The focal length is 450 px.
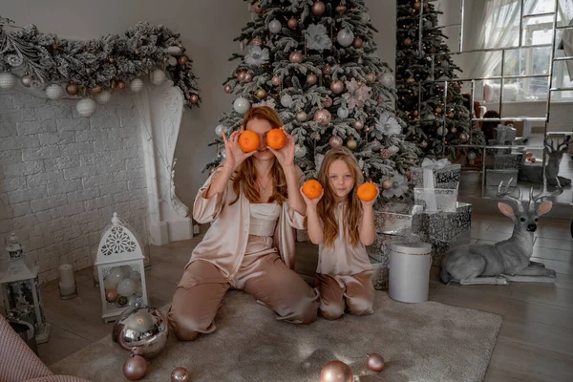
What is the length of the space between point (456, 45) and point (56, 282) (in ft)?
16.3

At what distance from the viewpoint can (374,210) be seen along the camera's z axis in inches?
136

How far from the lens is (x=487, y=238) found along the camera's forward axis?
4.20 meters

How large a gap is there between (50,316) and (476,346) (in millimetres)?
2501

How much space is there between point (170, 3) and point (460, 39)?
3400mm

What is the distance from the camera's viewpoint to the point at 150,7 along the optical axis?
4.11 meters

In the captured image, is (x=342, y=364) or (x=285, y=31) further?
(x=285, y=31)

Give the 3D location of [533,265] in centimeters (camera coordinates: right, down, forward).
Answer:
(176, 53, 318)

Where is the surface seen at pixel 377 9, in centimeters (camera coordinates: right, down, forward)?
(108, -216, 530)

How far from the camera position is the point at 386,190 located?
4.11 meters

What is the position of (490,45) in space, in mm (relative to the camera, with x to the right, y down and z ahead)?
(2351, -1679, 5148)

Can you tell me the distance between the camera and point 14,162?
125 inches

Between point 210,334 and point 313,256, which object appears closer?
point 210,334

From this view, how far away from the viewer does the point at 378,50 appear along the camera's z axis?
17.7 ft

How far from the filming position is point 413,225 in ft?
11.0

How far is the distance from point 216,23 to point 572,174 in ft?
13.9

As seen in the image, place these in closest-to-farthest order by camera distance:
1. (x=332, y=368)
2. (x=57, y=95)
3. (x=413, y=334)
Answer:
1. (x=332, y=368)
2. (x=413, y=334)
3. (x=57, y=95)

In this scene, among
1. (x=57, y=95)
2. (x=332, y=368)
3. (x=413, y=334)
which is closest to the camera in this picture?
(x=332, y=368)

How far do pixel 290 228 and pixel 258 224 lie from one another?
0.20 metres

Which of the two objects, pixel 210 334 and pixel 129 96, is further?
pixel 129 96

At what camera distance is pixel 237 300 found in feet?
9.47

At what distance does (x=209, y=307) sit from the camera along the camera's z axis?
2.49 m

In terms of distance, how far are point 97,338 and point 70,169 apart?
1.59 m
